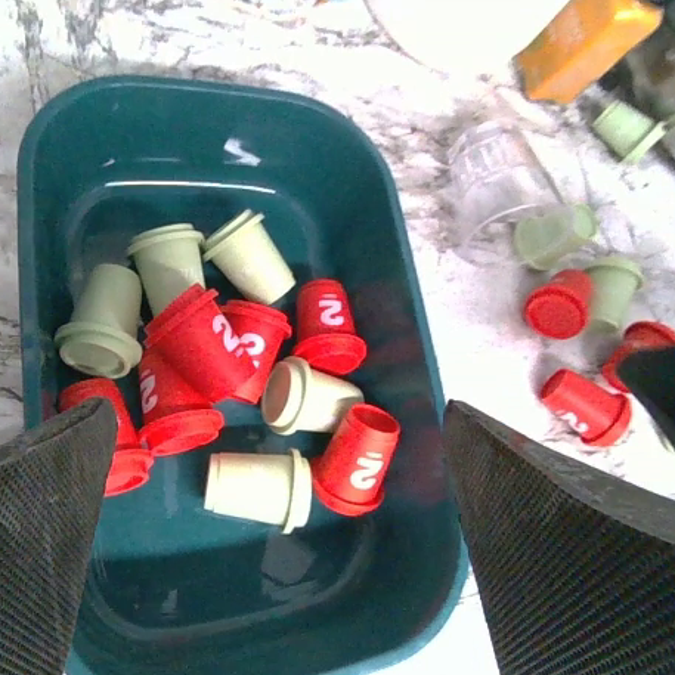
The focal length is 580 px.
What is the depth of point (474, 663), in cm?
28.6
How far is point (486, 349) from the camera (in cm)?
34.7
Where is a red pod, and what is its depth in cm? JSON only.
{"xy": [350, 471], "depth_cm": 25.0}
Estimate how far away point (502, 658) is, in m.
0.108
